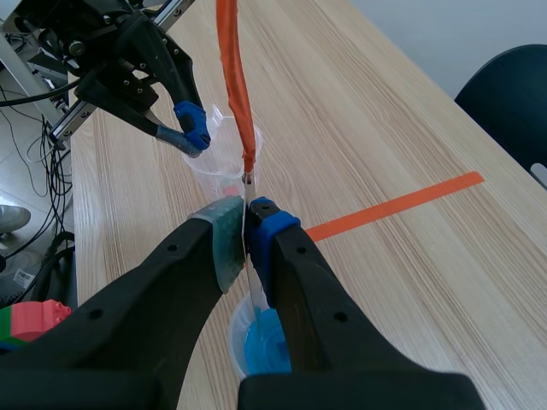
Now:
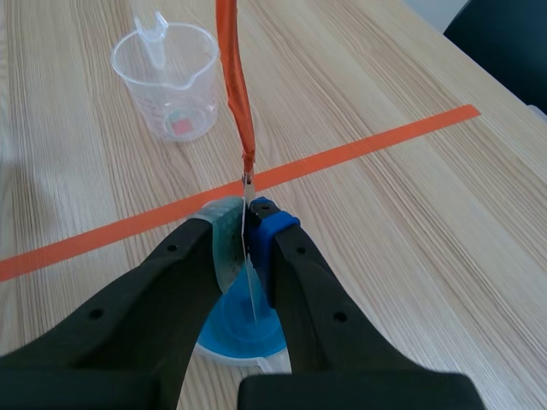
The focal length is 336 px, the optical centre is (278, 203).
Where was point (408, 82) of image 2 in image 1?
[421, 150]
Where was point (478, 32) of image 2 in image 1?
[488, 97]
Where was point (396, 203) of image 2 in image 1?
[404, 263]
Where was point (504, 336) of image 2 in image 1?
[490, 383]
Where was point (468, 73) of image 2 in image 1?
[476, 141]
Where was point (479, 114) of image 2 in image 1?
[483, 180]
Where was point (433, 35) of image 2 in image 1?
[446, 102]
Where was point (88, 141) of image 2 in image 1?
[157, 203]
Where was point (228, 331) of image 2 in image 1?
[267, 366]
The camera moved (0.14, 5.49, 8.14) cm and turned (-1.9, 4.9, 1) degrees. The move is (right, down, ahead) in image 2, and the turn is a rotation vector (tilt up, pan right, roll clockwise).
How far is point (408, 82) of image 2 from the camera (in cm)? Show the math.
Match in image 1: (421, 150)
Lens distortion: small
Without the rotation = (421, 150) rotated by (1.9, -4.9, -1) degrees = (388, 138)
Shift in y = 138 − 82 = 56 px
Pixels from centre = 138 − 203 = -65 px
Depth = (focal length × move down − pixels from centre × move ahead) / shift = (336 × 5.49 − (-65) × 8.14) / 56 = (1844.64 − (-529.1)) / 56 = 2373.74 / 56 = 42.4 cm
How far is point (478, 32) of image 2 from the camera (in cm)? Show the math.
Match in image 1: (488, 97)
Lens distortion: small
Without the rotation = (488, 97) rotated by (1.9, -4.9, -1) degrees = (450, 87)
Shift in y = 87 − 32 = 55 px
Pixels from centre = 87 − 203 = -116 px
Depth = (focal length × move down − pixels from centre × move ahead) / shift = (336 × 5.49 − (-116) × 8.14) / 55 = (1844.64 − (-944.24)) / 55 = 2788.88 / 55 = 50.7 cm
